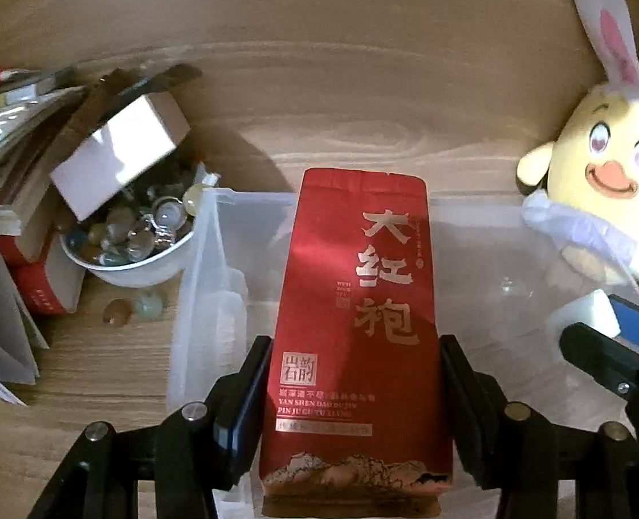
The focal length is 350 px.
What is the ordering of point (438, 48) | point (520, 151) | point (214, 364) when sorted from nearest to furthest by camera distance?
1. point (214, 364)
2. point (438, 48)
3. point (520, 151)

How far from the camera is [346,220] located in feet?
0.438

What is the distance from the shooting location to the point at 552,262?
0.238m

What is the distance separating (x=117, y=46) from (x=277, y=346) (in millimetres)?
212

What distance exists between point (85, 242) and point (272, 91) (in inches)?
6.09

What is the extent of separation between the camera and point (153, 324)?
203 millimetres

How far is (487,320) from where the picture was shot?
0.728ft

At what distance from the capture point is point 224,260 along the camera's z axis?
7.81 inches

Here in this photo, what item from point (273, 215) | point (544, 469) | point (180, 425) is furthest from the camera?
point (273, 215)

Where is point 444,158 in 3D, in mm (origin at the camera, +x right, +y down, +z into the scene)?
(110, -91, 289)

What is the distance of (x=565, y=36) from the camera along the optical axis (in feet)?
0.656

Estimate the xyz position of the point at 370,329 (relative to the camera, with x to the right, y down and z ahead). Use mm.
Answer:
(16, 22, 108)

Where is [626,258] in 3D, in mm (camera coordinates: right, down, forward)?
(217, 0, 178)

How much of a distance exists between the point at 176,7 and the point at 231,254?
16.0cm

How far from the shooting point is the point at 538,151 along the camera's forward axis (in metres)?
0.284

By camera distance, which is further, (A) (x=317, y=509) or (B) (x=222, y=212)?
(B) (x=222, y=212)

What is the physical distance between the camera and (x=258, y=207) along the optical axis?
17.4 centimetres

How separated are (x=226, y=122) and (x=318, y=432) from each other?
0.213 meters

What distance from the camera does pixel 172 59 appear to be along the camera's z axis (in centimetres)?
18.6

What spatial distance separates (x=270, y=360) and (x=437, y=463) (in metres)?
0.059

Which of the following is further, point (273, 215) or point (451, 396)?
point (273, 215)

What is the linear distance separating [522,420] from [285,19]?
0.769 ft

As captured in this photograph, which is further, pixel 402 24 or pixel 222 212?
pixel 402 24
